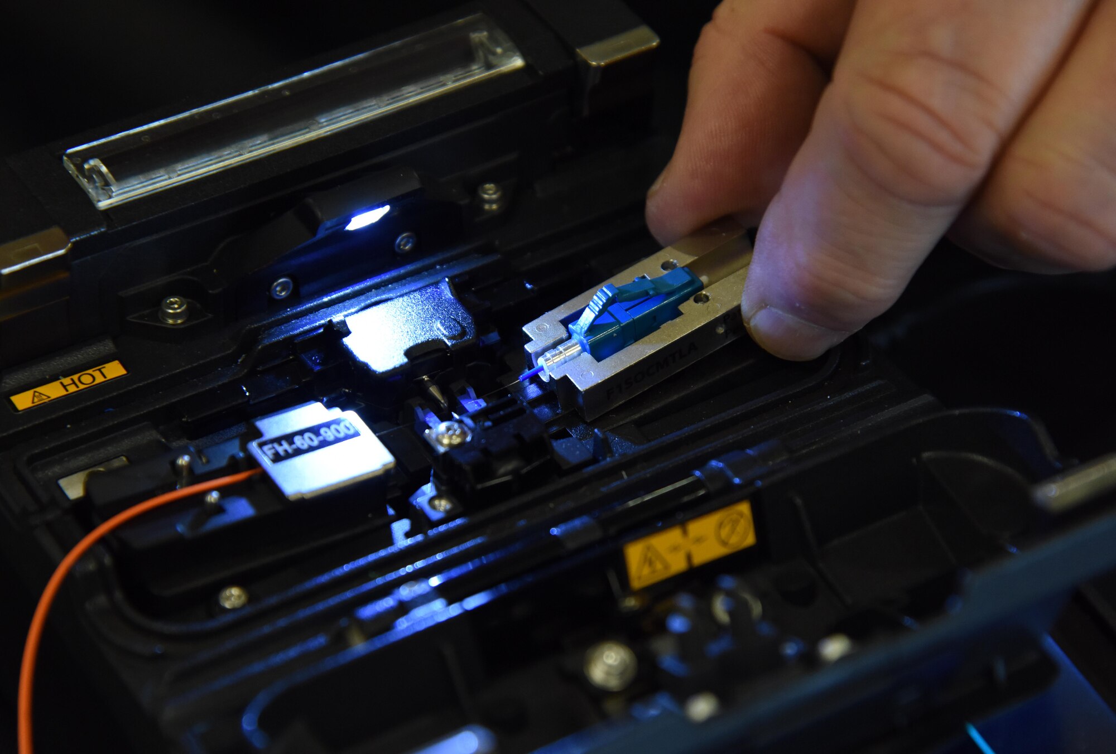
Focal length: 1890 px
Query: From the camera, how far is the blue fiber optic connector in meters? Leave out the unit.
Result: 0.222
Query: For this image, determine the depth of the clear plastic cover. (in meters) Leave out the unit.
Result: 0.239
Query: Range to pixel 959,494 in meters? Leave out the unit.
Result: 0.208
